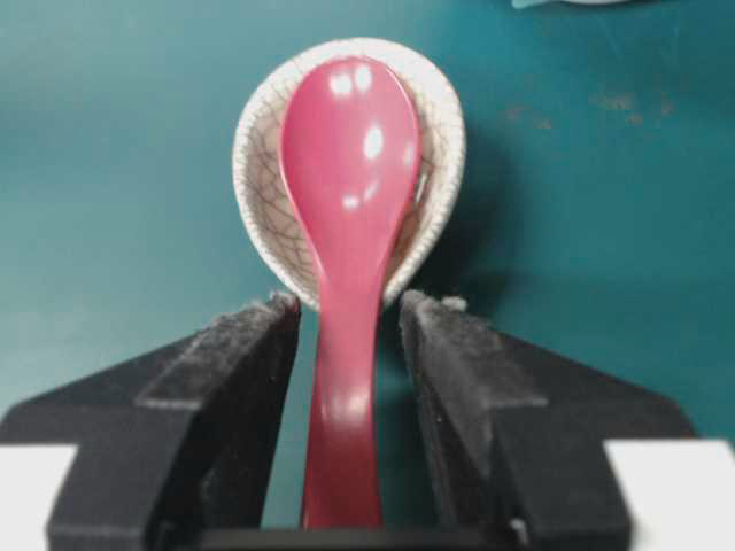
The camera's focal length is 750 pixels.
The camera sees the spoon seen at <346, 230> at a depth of 0.192 metres.
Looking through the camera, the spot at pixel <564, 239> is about 0.207 metres away.
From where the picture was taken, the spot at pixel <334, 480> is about 0.161 metres away.
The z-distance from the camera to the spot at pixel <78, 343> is 0.212 metres.
